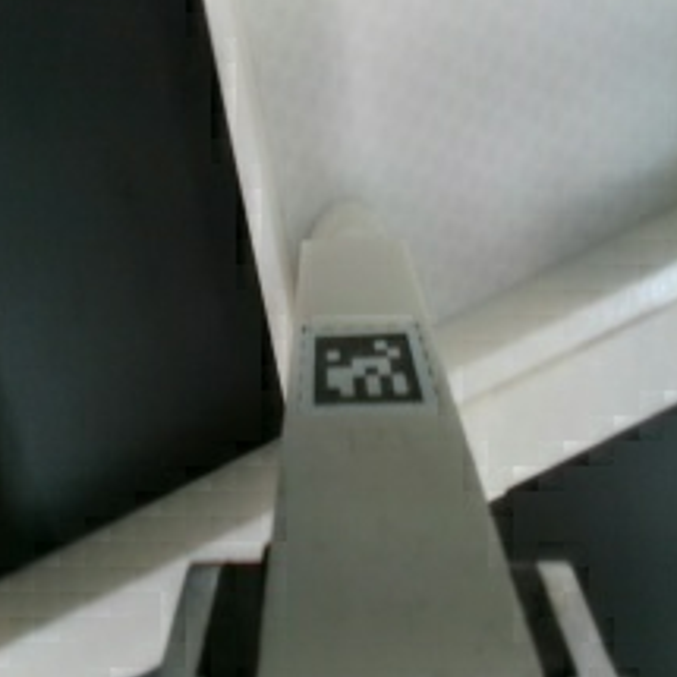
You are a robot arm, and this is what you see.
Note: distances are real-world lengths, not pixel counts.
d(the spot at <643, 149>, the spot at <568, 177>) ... 3cm
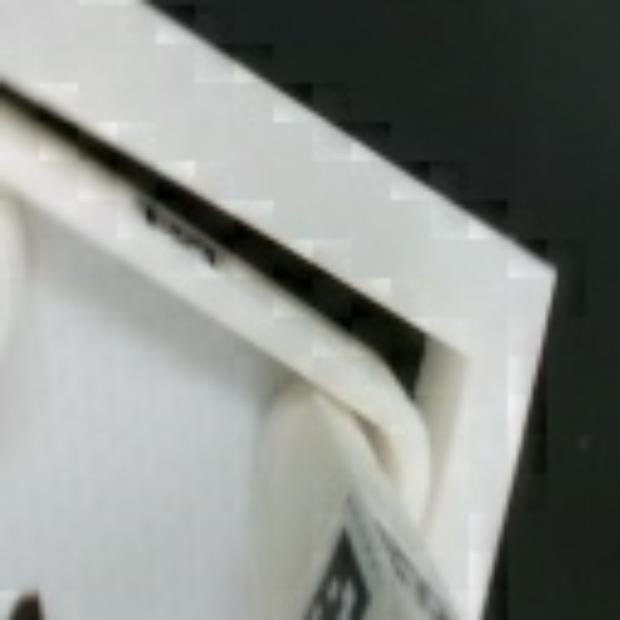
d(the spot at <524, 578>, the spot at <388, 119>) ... 10cm
